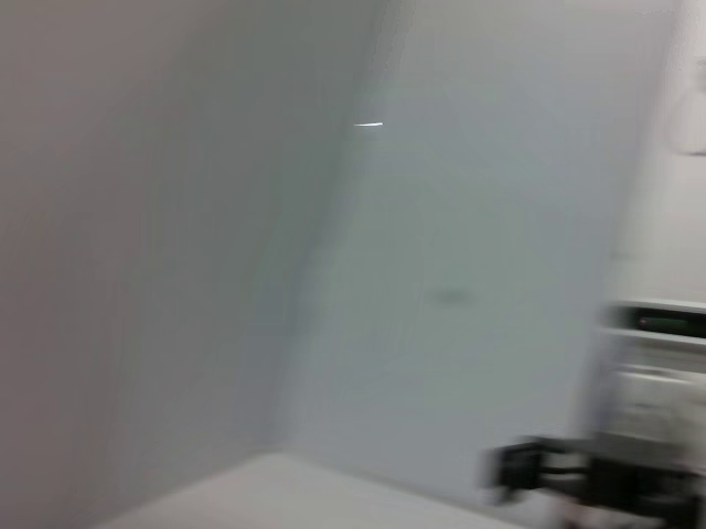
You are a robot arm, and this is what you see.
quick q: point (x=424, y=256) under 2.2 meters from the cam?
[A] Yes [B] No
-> [A]
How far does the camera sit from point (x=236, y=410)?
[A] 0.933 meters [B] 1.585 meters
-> [A]
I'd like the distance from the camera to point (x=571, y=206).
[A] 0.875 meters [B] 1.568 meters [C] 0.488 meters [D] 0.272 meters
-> [A]
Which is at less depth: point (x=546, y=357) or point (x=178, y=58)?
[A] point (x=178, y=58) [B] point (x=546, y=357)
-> [A]
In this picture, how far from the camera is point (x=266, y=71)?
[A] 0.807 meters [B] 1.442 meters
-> [A]
